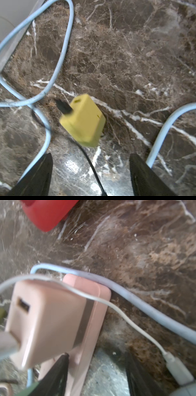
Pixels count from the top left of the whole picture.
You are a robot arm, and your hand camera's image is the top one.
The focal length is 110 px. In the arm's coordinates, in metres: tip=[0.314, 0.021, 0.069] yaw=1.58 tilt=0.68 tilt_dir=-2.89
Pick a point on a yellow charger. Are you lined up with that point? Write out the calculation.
Yellow charger: at (83, 120)
Spot straight below the gripper: (97, 144)
Gap right in the picture ≈ -0.011 m
Gap up in the picture ≈ 0.032 m
Picture right, in the arm's axes = (cos(yaw), sin(yaw)) = (cos(1.58), sin(1.58)) = (-0.009, 1.000)
Picture up, in the arm's axes = (-sin(yaw), cos(yaw)) = (-1.000, -0.009)
Move = gap right * picture right + gap up * picture up = -0.011 * (-0.009, 1.000) + 0.032 * (-1.000, -0.009) = (-0.032, -0.011) m
New position = tip + move = (0.314, 0.021) + (-0.032, -0.011) = (0.282, 0.010) m
Distance to move = sqrt((-0.032)^2 + (-0.011)^2) = 0.034 m
Lined up (within 0.02 m)? 0.034 >= 0.02, so no
